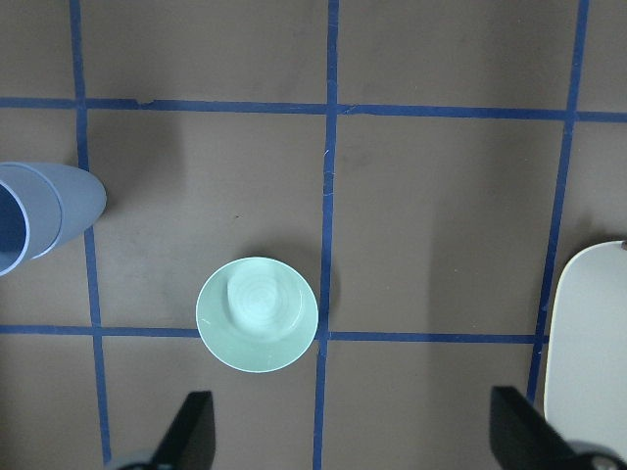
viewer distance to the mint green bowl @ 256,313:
485 millimeters
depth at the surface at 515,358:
501 millimeters
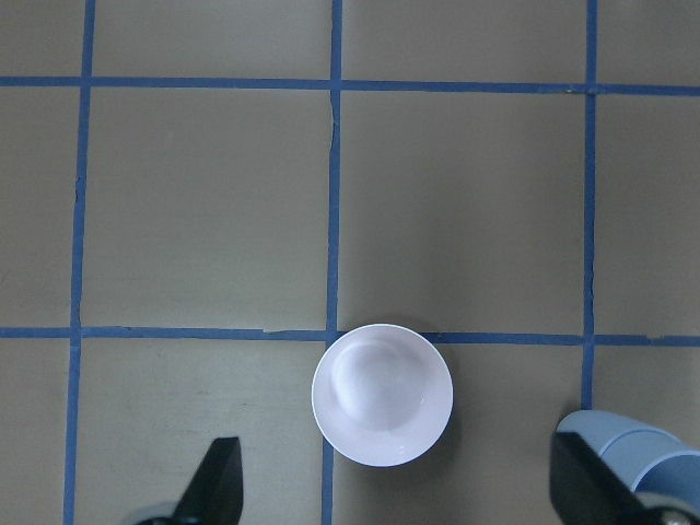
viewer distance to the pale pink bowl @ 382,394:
471 millimeters
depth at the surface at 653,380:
471 millimeters
